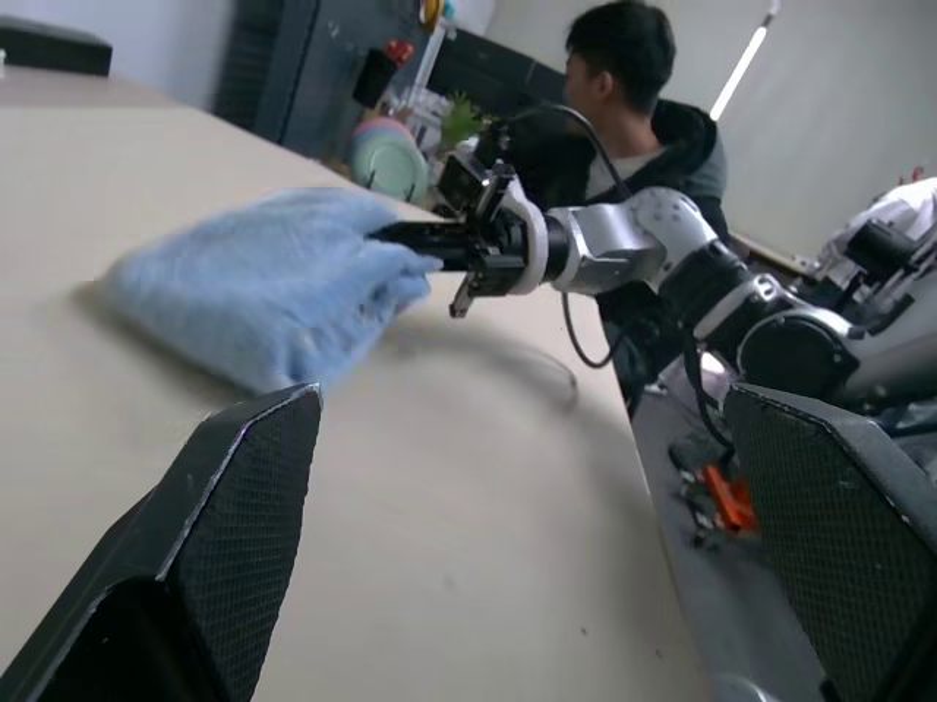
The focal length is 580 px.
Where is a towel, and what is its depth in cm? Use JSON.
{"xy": [274, 293], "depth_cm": 29.1}
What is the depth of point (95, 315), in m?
0.281
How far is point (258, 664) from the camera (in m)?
0.073
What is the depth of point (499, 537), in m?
0.268
